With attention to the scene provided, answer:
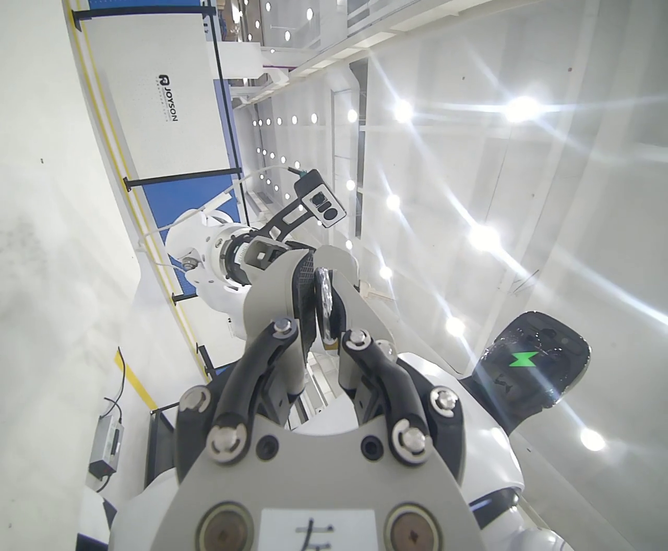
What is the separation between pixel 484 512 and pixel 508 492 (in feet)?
0.158

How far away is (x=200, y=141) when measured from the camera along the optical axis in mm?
2507

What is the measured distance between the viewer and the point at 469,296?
392.2cm

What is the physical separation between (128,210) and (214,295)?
10.018 ft

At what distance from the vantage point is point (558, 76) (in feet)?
7.556

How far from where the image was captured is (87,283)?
0.330 m

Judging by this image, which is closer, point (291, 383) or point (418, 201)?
point (291, 383)

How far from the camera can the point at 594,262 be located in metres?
2.484

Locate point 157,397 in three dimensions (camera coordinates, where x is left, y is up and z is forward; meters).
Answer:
(1.424, -1.043, 2.054)

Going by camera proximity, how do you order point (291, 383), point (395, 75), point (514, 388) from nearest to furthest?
point (291, 383), point (514, 388), point (395, 75)

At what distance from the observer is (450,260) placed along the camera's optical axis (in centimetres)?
402.3

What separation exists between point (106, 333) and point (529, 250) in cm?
399.0

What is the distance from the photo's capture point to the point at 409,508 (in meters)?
0.050

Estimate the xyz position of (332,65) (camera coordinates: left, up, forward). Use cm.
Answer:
(-14.4, 396.2, 454.5)

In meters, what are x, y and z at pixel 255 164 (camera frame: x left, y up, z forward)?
(1.837, 2.943, 6.533)

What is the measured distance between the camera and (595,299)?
254.9cm

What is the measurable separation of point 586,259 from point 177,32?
15.247 feet

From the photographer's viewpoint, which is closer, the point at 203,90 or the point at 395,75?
the point at 203,90

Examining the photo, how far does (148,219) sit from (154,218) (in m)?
0.058

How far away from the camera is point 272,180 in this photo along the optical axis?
6.600m

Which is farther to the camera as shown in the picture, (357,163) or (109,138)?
(357,163)

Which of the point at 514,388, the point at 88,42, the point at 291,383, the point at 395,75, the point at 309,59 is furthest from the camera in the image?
the point at 309,59

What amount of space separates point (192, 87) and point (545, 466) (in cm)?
643.8
